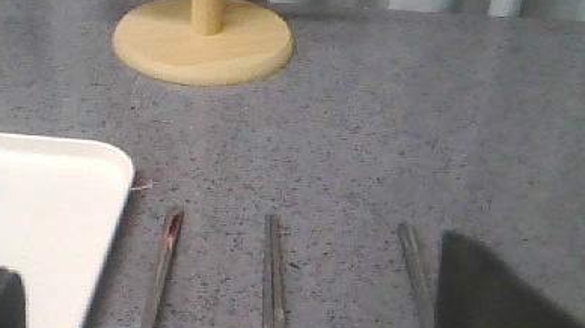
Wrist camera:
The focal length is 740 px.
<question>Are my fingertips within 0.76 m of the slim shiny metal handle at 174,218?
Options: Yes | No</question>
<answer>Yes</answer>
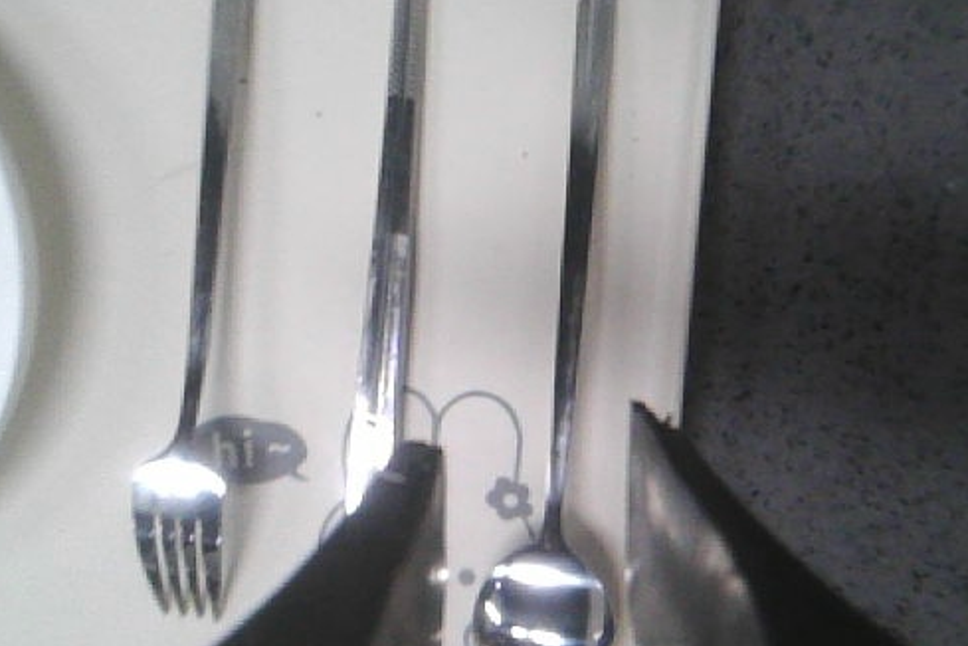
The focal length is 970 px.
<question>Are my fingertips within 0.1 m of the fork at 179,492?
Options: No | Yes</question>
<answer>No</answer>
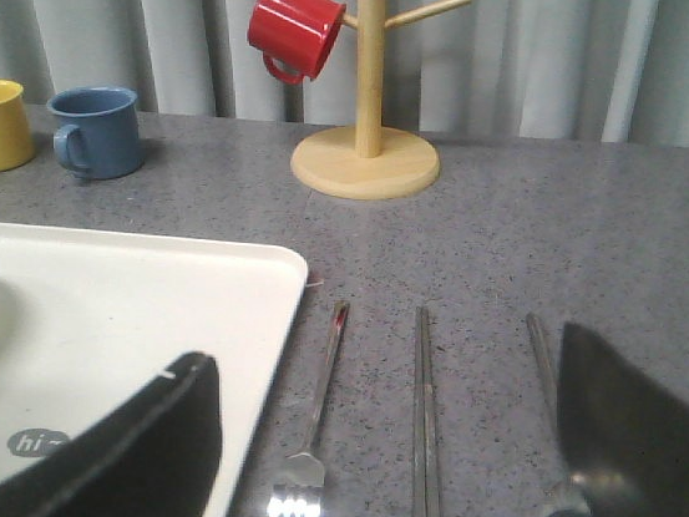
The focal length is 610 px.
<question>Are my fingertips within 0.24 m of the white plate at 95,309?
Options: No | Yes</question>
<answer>No</answer>
